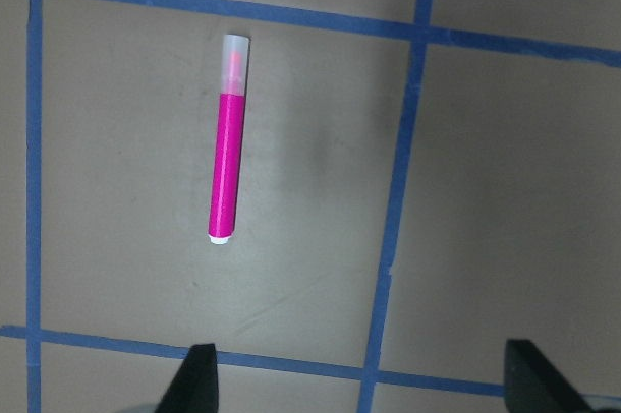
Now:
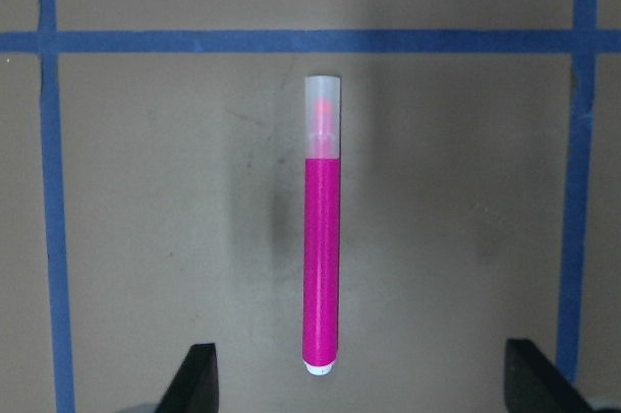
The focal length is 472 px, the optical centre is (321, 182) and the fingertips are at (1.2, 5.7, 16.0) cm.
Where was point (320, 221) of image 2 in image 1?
[227, 137]
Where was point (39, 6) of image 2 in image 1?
out of view
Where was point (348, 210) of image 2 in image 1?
[249, 133]
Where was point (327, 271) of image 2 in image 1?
[229, 171]
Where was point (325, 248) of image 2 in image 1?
[229, 156]
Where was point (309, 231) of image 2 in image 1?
[219, 143]
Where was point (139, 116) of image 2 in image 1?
[102, 48]
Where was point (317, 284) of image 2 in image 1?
[221, 178]
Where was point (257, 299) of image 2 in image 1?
[179, 190]
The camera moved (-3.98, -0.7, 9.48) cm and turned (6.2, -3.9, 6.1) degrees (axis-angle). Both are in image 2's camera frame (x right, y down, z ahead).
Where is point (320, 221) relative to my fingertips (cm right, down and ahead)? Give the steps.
Same point in image 1: (227, 137)
Lens distortion: small
Corrected for the turn = (227, 137) rotated by (-6.2, 3.9, -6.1) degrees = (259, 197)
Parallax in x = 259 - 320 = -61 px
Pixels from centre = 259 - 321 = -62 px
Depth = (focal length * move right - pixels from centre * move ahead) / parallax = (472 * (-3.98) - (-62) * 9.48) / (-61) = (-1878.56 - (-587.76)) / (-61) = -1290.8 / (-61) = 21.2 cm
Right of the camera = (x - centre x) * depth / focal length = (320 - 321) * 21.2 / 472 = 0.0 cm
Down from the camera = (y - centre y) * depth / focal length = (221 - 182) * 21.2 / 472 = 1.8 cm
From the fingertips = (right, down, depth) - fingertips = (0.0, 1.8, 21.2) - (1.2, 5.7, 16.0) = (-1.2, -3.9, 5.2) cm
Between the fingers? no
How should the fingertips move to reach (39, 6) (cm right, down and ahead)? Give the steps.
Same point in image 1: out of view, so can't triangulate
Depth by eye: about 21.5 cm
Right of the camera = (x - centre x) * depth / focal length = (39 - 321) * 21.5 / 472 = -12.8 cm
Down from the camera = (y - centre y) * depth / focal length = (6 - 182) * 21.5 / 472 = -8.0 cm
From the fingertips = (right, down, depth) - fingertips = (-12.8, -8.0, 21.5) - (1.2, 5.7, 16.0) = (-14.0, -13.7, 5.5) cm
Between the fingers? no
